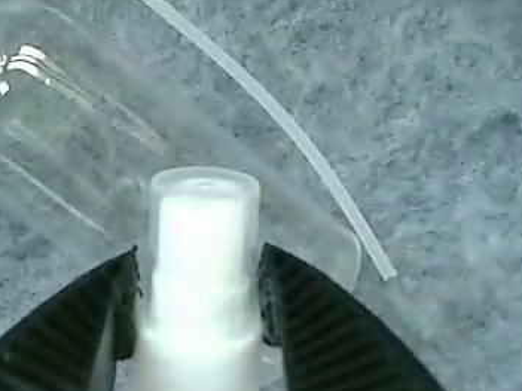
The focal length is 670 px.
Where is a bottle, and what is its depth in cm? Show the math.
Position in the image: (27, 103)
Edges: (48, 231), (150, 78)
Apparent size = sqrt((150 - 48)^2 + (231 - 78)^2) = 184 px
Physical size: about 4.7 cm
Distance = focal length * physical size / apparent size = 670 * 4.7 / 184 = 17.1 cm
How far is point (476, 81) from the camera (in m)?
0.155
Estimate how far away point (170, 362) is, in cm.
12.3
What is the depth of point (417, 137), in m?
0.159
